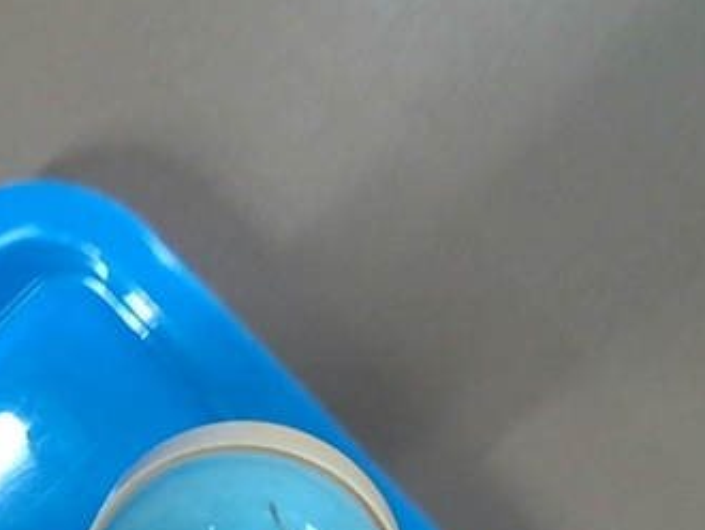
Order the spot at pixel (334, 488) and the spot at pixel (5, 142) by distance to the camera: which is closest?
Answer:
spot at pixel (334, 488)
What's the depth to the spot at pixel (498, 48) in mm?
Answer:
230
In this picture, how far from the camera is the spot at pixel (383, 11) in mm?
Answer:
227
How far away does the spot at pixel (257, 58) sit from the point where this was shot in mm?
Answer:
226
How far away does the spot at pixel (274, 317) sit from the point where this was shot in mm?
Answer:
231
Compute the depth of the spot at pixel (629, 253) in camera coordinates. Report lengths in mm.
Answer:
236
